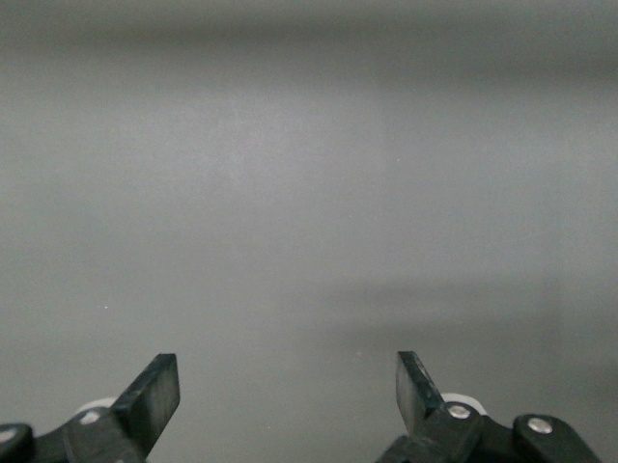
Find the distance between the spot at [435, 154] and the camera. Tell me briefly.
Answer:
Looking through the camera, the spot at [435, 154] is about 53.4 cm away.
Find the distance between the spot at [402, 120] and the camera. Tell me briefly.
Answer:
Looking through the camera, the spot at [402, 120] is about 53.0 cm away.
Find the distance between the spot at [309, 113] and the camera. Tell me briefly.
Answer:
Looking through the camera, the spot at [309, 113] is about 53.2 cm away.
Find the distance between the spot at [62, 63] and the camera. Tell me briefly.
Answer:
Looking through the camera, the spot at [62, 63] is about 53.4 cm away.
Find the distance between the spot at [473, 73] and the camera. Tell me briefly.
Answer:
Looking through the camera, the spot at [473, 73] is about 52.1 cm away.
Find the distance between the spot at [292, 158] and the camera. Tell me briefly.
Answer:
Looking through the camera, the spot at [292, 158] is about 54.0 cm away.
